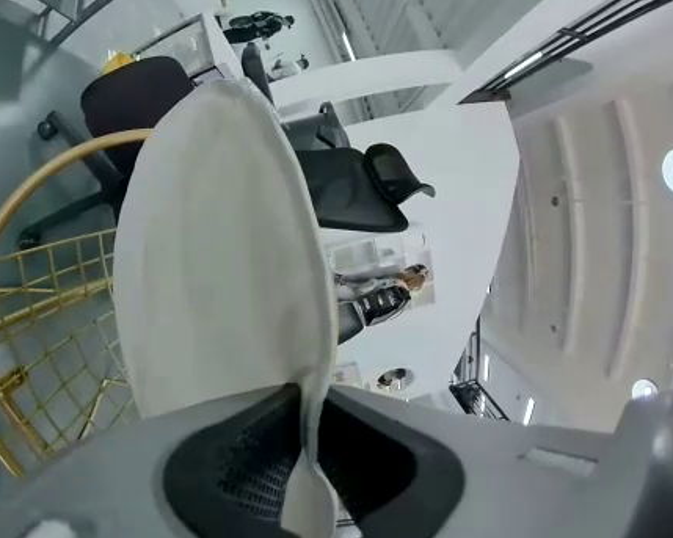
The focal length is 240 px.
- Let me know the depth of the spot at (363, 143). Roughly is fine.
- 258 centimeters or so.
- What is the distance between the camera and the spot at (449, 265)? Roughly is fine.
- It's about 289 centimeters away.
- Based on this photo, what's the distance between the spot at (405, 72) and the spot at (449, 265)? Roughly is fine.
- It's about 216 centimeters.
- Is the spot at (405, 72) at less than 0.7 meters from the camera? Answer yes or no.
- No
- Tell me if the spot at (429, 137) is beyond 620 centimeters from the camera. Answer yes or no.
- No
